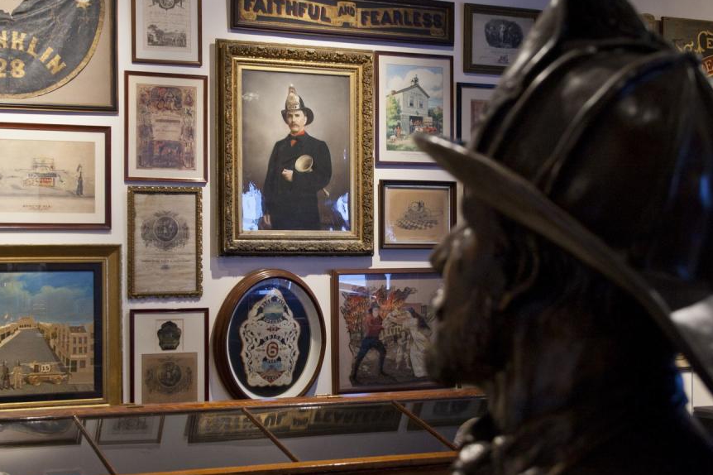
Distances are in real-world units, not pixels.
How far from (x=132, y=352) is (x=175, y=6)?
1778mm

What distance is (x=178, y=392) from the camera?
14.0 ft

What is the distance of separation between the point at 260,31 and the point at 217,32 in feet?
0.74

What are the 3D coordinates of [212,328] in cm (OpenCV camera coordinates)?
(-74, 47, 435)

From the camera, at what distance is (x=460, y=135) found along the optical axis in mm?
4887

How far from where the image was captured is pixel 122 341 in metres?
4.21

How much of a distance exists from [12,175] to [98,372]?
1049mm

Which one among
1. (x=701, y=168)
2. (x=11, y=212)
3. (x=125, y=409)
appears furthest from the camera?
(x=11, y=212)

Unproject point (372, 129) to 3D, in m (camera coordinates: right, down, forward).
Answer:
(0.09, -0.59, 4.66)

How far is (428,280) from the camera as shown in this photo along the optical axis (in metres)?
4.78

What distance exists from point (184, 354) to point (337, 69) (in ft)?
5.68

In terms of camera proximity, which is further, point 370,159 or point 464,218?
point 370,159

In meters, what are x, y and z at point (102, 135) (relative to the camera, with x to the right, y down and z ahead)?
(-1.27, -0.51, 4.21)

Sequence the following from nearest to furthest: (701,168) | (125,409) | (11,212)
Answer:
(701,168)
(125,409)
(11,212)

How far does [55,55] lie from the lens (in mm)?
4168

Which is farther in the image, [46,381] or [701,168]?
[46,381]

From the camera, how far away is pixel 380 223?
4675 mm

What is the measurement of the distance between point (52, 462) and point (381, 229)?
2618 mm

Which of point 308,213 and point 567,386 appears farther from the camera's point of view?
point 308,213

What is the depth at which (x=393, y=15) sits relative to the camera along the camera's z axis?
186 inches

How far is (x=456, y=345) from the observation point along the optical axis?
0.96m

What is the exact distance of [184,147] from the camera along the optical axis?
433cm

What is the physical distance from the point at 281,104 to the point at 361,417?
2098mm
